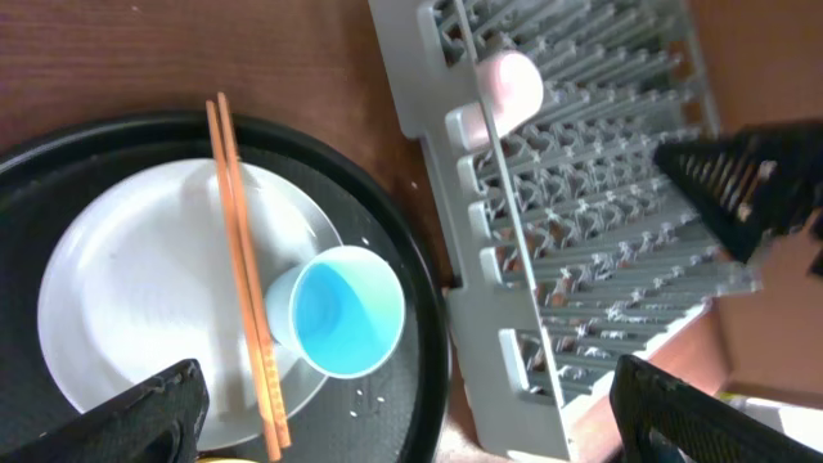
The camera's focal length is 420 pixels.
Query: Which direction in the image, down or up, should the blue cup @ (x=336, y=301) be moved toward the large round black tray @ (x=61, y=169)?
A. down B. up
Result: B
Query: Would a person carrying the large round black tray @ (x=61, y=169) over to the blue cup @ (x=336, y=301) have to move it toward the right or the left side of the photo?
A. left B. right
Result: B
